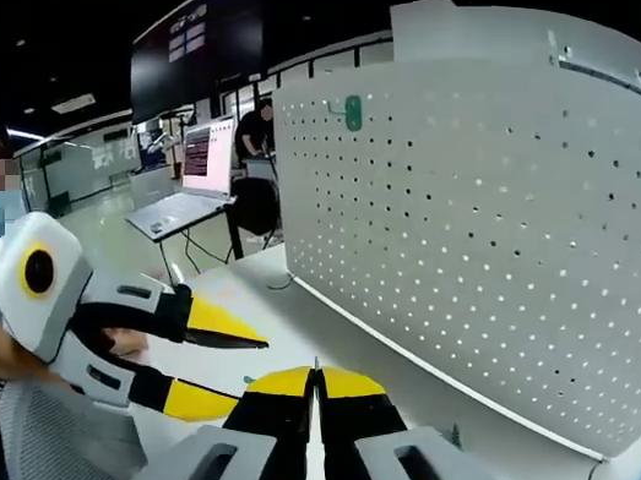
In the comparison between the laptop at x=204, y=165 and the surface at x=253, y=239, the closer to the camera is the laptop at x=204, y=165.
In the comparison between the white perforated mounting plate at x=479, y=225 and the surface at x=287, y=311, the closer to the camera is the white perforated mounting plate at x=479, y=225.
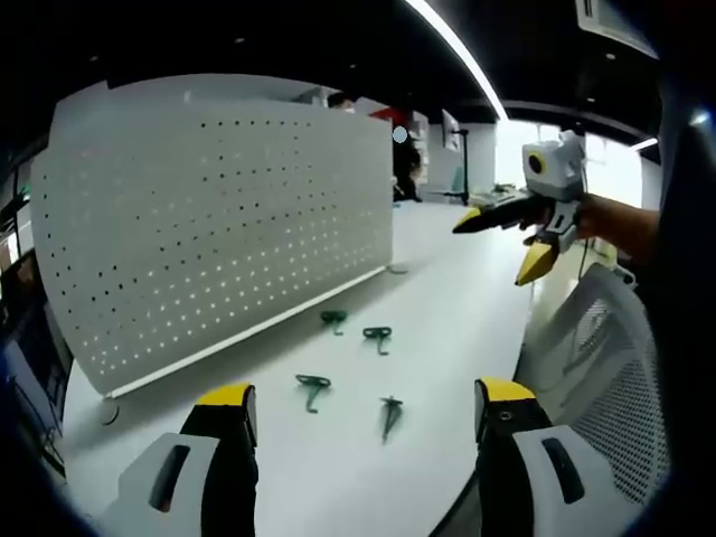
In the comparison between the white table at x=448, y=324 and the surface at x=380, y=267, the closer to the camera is the white table at x=448, y=324.
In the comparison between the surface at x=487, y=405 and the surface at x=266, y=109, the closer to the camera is the surface at x=487, y=405.
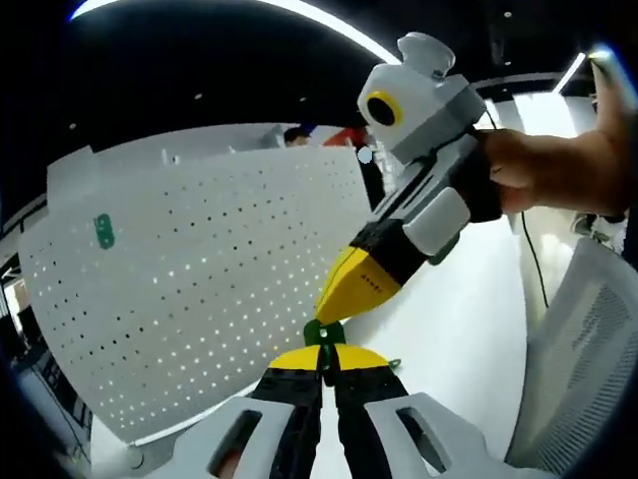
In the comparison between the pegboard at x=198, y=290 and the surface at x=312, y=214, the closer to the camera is the pegboard at x=198, y=290.
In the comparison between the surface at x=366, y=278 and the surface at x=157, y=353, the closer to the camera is the surface at x=366, y=278.
